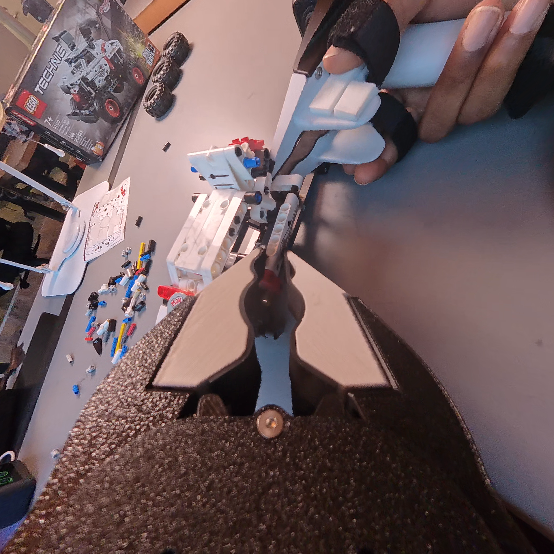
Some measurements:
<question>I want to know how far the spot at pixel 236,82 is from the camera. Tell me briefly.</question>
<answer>Around 32.4 centimetres.</answer>
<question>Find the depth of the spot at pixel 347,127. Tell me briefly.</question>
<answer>Roughly 13.5 centimetres.</answer>
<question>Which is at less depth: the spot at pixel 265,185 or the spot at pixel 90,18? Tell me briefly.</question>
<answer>The spot at pixel 265,185 is in front.</answer>
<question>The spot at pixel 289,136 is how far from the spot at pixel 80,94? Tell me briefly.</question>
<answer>Roughly 53.4 centimetres in a straight line.</answer>
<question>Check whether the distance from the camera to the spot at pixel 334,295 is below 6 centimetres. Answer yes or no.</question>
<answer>no</answer>
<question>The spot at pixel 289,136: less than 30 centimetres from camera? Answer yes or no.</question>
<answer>yes</answer>
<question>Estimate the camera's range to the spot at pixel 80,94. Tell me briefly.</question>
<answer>About 43.7 centimetres.</answer>
